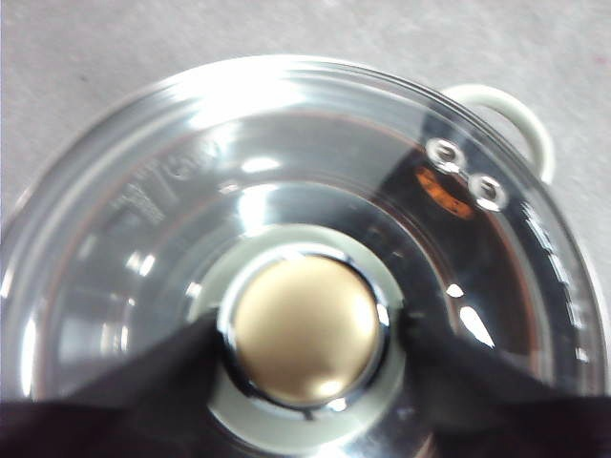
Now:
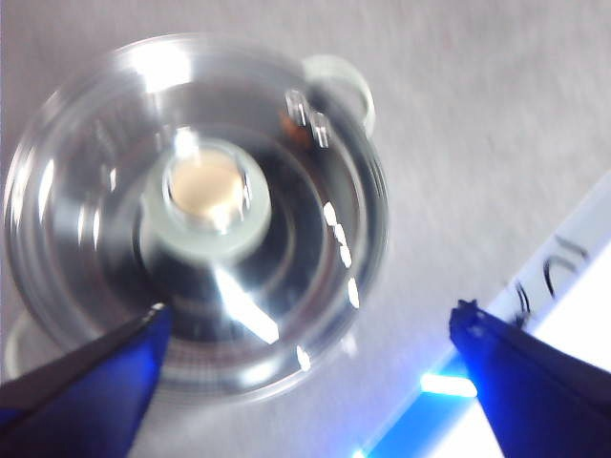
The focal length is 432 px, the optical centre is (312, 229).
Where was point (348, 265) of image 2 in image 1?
hidden
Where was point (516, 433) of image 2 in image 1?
on the gripper
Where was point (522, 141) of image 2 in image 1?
out of view
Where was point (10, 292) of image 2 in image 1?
hidden
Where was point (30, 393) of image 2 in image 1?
on the gripper
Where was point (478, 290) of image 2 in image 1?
out of view
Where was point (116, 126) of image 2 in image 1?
[161, 183]
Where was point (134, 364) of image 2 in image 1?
on the gripper
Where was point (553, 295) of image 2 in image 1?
out of view
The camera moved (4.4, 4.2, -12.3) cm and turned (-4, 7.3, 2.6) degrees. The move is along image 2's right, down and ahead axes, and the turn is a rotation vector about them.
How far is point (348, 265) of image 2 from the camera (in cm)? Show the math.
Match in image 1: hidden, so can't triangulate
Estimated depth ≈ 31.3 cm
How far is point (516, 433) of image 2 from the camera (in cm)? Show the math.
Match in image 1: it moves with the camera, so can't triangulate
Estimated depth ≈ 5.2 cm
